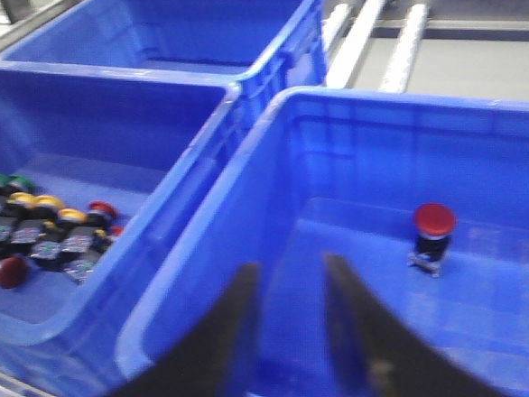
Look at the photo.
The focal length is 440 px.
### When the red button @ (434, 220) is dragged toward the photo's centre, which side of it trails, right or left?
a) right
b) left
a

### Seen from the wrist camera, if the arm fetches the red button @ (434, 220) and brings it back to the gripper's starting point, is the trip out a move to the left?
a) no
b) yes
a

